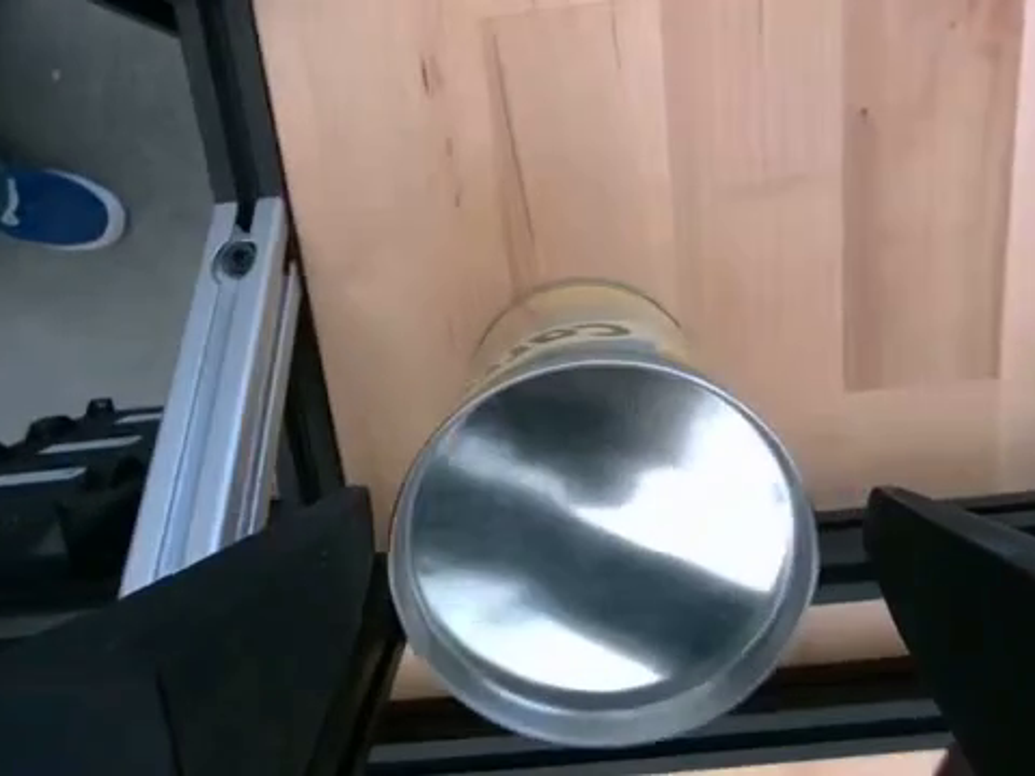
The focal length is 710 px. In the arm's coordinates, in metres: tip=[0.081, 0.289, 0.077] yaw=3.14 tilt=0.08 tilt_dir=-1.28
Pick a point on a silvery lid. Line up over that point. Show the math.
Silvery lid: pixel (602, 548)
Where the gripper would land: (629, 513)
Offset right in the image ≈ -0.005 m
Offset up in the image ≈ -0.004 m
Image right, in the arm's axes = (cos(yaw), sin(yaw)) = (cos(3.14), sin(3.14)) = (-1.000, 0.002)
Image up, in the arm's axes = (-sin(yaw), cos(yaw)) = (-0.002, -1.000)
Move = offset right * image right + offset up * image up = -0.005 * (-1.000, 0.002) + (-0.004) * (-0.002, -1.000) = (0.005, 0.004) m
New position = tip + move = (0.081, 0.289) + (0.005, 0.004) = (0.086, 0.293) m
Length of the move = sqrt(0.005^2 + 0.004^2) = 0.006 m
Lined up before moving (within 0.02 m)? 0.006 < 0.02, so yes
